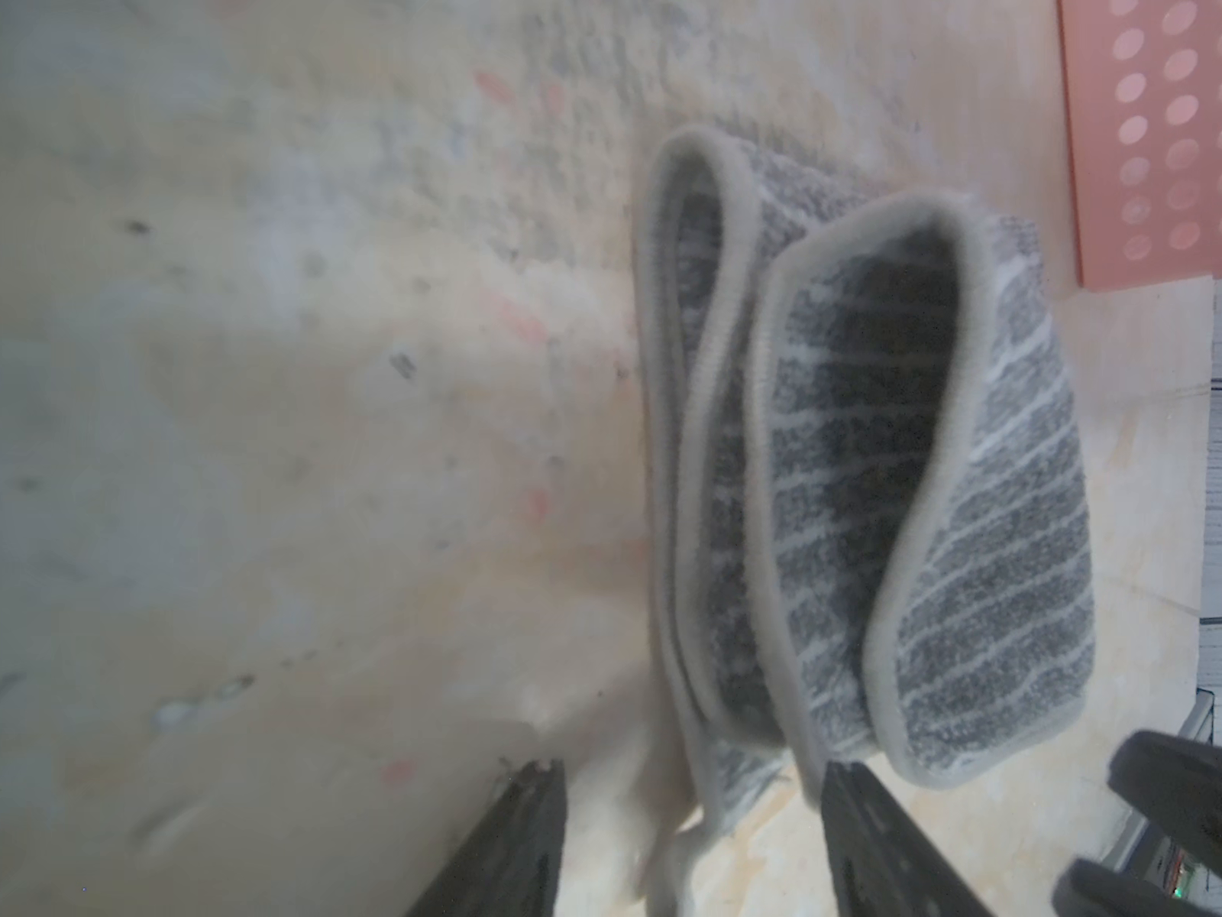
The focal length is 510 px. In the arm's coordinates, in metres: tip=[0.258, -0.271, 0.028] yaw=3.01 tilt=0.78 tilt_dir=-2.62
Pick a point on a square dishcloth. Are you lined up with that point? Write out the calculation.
Square dishcloth: at (840, 477)
Where the gripper would land if lowered vertically: (639, 739)
Error right in the picture ≈ 0.029 m
Error up in the picture ≈ 0.049 m
Picture right, in the arm's axes = (cos(yaw), sin(yaw)) = (cos(3.01), sin(3.01)) = (-0.991, 0.131)
Picture up, in the arm's axes = (-sin(yaw), cos(yaw)) = (-0.131, -0.991)
Move = error right · picture right + error up · picture up = 0.029 · (-0.991, 0.131) + 0.049 · (-0.131, -0.991) = (-0.035, -0.045) m
Target = tip + move = (0.258, -0.271) + (-0.035, -0.045) = (0.223, -0.316) m
Distance to move = √((-0.035)² + (-0.045)²) = 0.057 m
Lined up (within 0.02 m)? 0.057 ≥ 0.02, so no
